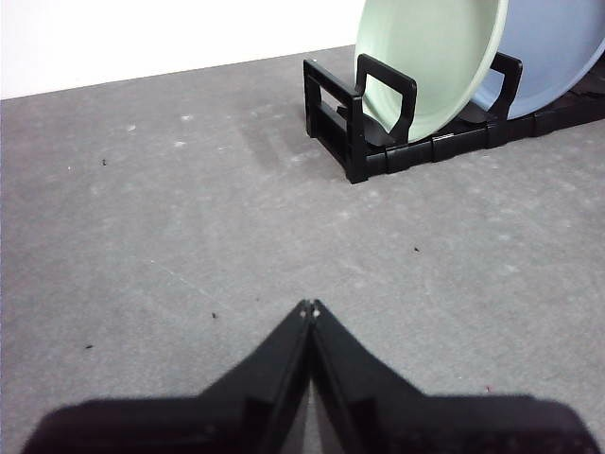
Q1. Checking: how far is point <70, 318> from my camera right now in mm? No need to be exact. Say it as you would aloud.
A1. two hundred sixty-nine millimetres

Q2. Work out how far point <388, 267> is from the camera's viewpoint. Measure in mm. No need to be exact. Say it as you would aloud.
A2. two hundred ninety-one millimetres

Q3. I want to know how far point <485, 357> is from the camera. Measure in mm. No need to be exact. Say it as you would aloud.
A3. two hundred thirty millimetres

Q4. Could you work out the distance between point <485, 357> and point <540, 258> in mm? No need to be exact. Say it as you would aloud.
A4. ninety-seven millimetres

Q5. Guess how far point <540, 258> is from the lens. Measure in mm. No need to be exact. Say it as you would aloud.
A5. two hundred eighty-nine millimetres

Q6. Tell me whether point <389, 106> is closer to the camera than point <122, 277>.
A6. no

Q7. Would point <236, 297> be more than 100 millimetres from the camera in this shot?
A7. yes

